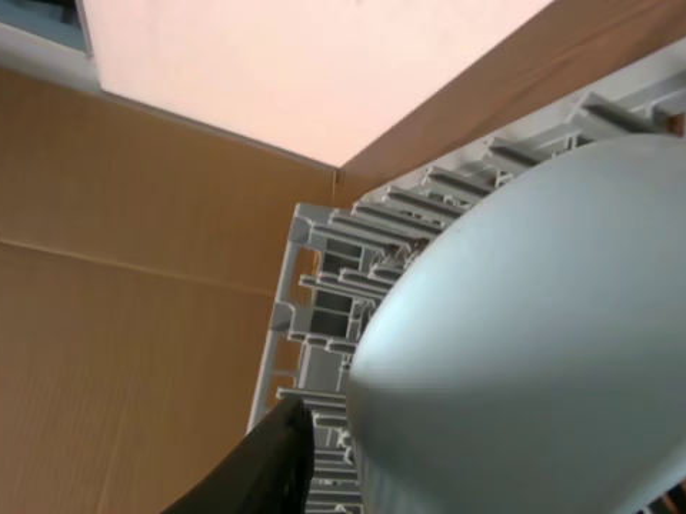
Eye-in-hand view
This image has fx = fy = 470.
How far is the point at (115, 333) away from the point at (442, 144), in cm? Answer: 46.5 centimetres
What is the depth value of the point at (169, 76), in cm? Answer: 57.2 centimetres
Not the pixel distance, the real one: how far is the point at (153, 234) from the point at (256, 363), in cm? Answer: 22.6 centimetres
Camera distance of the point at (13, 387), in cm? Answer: 56.0 centimetres
